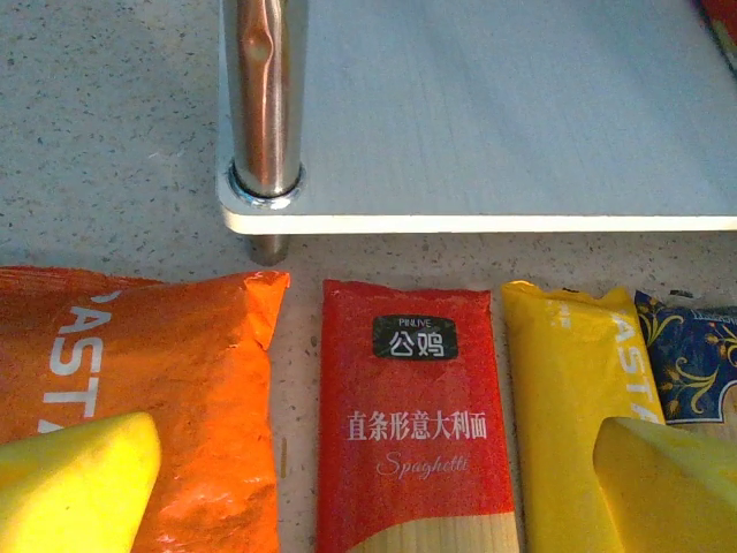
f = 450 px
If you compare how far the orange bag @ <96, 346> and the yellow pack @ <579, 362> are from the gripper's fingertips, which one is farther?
The yellow pack
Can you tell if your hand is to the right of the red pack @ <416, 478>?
Nope
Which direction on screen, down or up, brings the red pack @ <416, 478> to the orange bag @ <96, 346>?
Up
